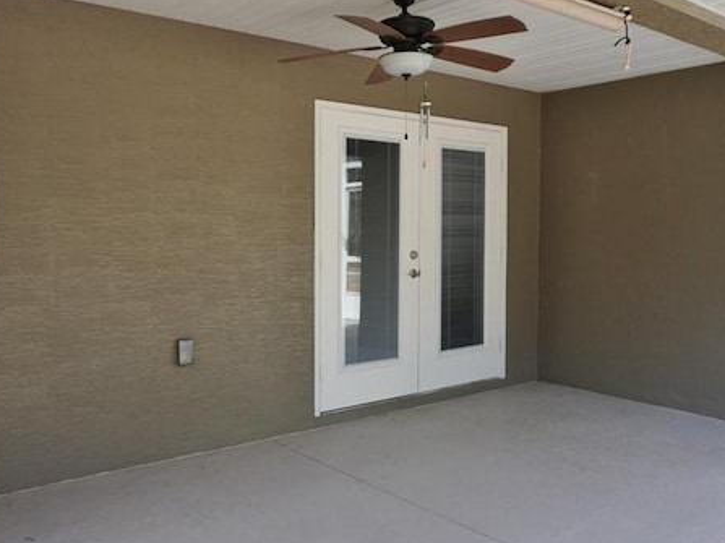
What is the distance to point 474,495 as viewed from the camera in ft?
11.2

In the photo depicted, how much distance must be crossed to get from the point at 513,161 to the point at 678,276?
5.07 ft

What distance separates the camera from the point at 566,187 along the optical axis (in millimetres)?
5724

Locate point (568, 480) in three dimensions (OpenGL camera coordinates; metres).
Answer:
(1.08, -1.09, -3.64)

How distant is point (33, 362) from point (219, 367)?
3.41ft

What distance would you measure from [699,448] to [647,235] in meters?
1.67

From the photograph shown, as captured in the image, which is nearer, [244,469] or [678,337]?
[244,469]

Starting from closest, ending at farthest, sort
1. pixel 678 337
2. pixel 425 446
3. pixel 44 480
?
pixel 44 480
pixel 425 446
pixel 678 337

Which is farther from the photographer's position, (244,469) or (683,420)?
(683,420)

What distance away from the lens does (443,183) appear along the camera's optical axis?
513 centimetres

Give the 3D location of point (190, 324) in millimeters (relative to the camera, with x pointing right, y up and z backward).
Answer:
(-984, -306, -3889)

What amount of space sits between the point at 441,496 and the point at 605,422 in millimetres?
1864

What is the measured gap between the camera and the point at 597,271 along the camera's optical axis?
5541 millimetres

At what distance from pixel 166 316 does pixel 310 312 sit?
97 cm

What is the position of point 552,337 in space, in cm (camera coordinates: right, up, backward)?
(161, -57, -589)

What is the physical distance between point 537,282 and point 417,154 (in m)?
1.78

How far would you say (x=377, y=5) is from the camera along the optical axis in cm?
346

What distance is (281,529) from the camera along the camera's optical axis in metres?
3.01

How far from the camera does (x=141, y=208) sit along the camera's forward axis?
3.67 metres

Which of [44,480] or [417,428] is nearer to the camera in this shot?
[44,480]

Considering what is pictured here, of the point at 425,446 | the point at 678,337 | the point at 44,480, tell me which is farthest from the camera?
the point at 678,337

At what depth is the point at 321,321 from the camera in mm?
4459

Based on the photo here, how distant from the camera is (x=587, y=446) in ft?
13.8
